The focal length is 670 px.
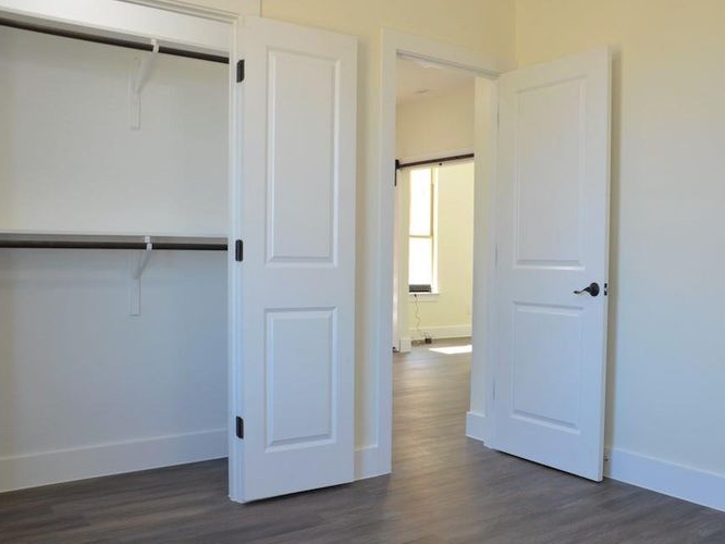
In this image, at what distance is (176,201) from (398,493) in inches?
74.6

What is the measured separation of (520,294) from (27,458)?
263cm

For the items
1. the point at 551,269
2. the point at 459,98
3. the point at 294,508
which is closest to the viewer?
the point at 294,508

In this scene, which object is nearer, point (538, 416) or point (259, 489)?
point (259, 489)

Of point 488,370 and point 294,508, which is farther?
point 488,370

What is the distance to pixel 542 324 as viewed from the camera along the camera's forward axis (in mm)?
3588

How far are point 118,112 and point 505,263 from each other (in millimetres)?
2221

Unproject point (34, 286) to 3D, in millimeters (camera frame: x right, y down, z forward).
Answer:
(-1570, 72, 3280)

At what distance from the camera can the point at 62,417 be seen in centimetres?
333

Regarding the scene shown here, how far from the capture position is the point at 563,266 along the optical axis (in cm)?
349

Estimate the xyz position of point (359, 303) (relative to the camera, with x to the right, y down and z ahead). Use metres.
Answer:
(-0.01, 0.16, 3.38)

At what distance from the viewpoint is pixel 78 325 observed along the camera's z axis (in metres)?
3.39

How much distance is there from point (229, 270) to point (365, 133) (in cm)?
97

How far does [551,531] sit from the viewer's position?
270 cm

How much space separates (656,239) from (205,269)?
2348mm

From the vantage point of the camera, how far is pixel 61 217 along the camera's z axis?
333 centimetres

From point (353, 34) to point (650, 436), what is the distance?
2.47m

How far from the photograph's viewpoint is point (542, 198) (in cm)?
362

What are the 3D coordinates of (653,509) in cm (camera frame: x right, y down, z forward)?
(130, 107, 294)

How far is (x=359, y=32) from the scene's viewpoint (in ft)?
11.1

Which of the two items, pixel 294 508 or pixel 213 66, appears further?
pixel 213 66

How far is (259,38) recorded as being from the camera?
119 inches

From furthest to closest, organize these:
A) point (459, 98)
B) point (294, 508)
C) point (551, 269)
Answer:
point (459, 98), point (551, 269), point (294, 508)
